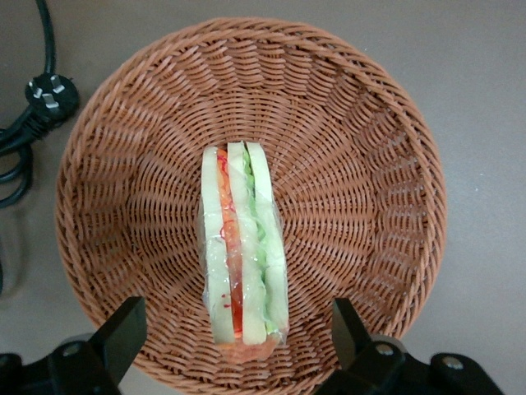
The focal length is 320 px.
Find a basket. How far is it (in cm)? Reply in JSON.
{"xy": [362, 180], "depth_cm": 27.2}
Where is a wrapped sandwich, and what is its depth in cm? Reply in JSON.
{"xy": [242, 256], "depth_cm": 19.5}
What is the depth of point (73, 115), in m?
0.283
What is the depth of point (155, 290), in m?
0.286
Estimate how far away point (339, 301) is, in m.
0.142
